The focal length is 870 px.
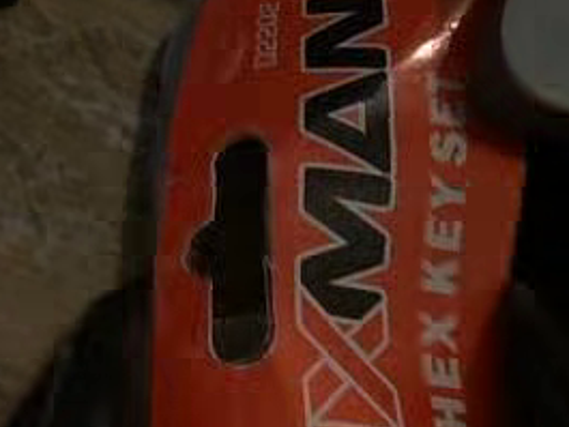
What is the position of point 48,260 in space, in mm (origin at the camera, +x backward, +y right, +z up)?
(-121, -33, -7)

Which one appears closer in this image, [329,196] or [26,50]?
[329,196]

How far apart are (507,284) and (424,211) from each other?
0.041 feet

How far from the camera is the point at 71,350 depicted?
8.3cm

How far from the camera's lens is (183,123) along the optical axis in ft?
0.376

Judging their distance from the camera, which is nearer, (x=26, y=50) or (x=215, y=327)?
(x=215, y=327)

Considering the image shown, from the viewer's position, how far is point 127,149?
0.132 metres

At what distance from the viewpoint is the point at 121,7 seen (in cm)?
15.1

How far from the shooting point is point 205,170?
0.109 m

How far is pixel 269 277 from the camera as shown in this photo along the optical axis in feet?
0.334

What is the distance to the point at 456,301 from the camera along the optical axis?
98 mm

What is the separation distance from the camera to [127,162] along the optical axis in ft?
0.427

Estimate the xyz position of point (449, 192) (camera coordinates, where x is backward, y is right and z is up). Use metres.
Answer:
(-0.101, 0.019, 0.002)

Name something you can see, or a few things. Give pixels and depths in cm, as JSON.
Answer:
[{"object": "orange pack", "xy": [325, 316], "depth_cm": 10.1}]

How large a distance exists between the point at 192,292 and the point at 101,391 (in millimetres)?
23

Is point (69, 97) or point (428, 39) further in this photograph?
point (69, 97)

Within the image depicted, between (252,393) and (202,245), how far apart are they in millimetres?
19
